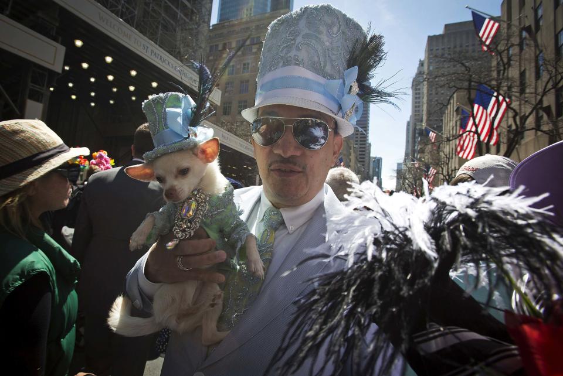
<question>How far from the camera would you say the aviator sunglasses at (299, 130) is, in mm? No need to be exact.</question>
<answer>587 mm from the camera.</answer>
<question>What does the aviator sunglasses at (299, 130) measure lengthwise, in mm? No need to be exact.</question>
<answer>Around 137 mm long.</answer>
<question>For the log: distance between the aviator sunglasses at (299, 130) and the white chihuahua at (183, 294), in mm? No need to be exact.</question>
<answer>Somewhere around 326 mm.</answer>
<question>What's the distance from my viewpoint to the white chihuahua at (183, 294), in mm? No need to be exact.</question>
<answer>Roughly 578 mm.</answer>
